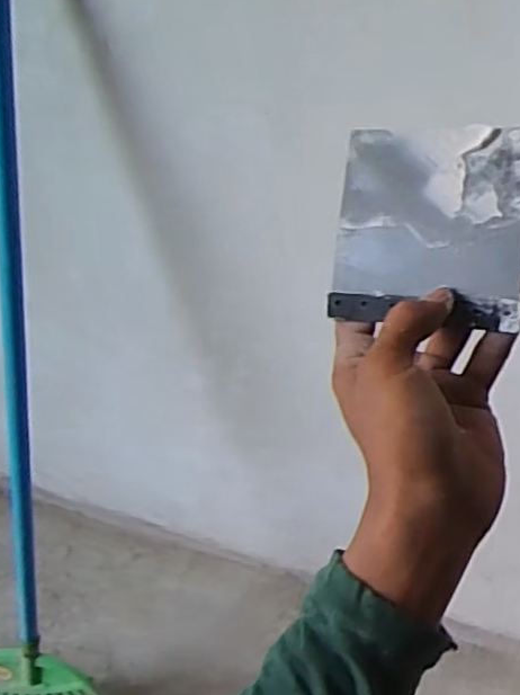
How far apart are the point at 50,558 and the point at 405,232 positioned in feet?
2.542

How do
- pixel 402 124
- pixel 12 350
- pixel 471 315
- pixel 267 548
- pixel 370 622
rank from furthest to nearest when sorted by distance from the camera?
pixel 267 548 > pixel 12 350 > pixel 402 124 > pixel 471 315 > pixel 370 622

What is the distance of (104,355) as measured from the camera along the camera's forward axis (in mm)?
854

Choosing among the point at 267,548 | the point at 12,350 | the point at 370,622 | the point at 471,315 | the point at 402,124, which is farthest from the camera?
the point at 267,548

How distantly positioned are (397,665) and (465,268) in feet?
0.640

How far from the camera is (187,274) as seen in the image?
0.691 meters

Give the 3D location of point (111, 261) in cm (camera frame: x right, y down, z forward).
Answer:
(-15.9, -9.1, 77.5)

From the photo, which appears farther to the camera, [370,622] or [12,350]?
[12,350]

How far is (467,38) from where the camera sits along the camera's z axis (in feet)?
1.568

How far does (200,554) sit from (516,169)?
27.11 inches

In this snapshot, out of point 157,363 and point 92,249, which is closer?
point 92,249

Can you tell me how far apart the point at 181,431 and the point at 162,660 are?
1.129ft

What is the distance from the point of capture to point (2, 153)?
573 mm

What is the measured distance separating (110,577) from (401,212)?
75.1cm

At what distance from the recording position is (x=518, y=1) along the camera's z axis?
0.452 m

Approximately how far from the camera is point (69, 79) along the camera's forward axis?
63.6 cm

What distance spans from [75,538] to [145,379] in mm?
255

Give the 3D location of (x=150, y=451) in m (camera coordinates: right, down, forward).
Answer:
(-0.163, 0.155, 1.063)

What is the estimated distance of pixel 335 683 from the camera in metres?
0.317

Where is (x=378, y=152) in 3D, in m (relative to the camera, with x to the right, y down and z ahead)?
(0.064, -0.105, 0.393)

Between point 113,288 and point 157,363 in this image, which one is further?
point 157,363

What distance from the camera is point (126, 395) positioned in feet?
3.132

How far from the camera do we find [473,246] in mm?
367
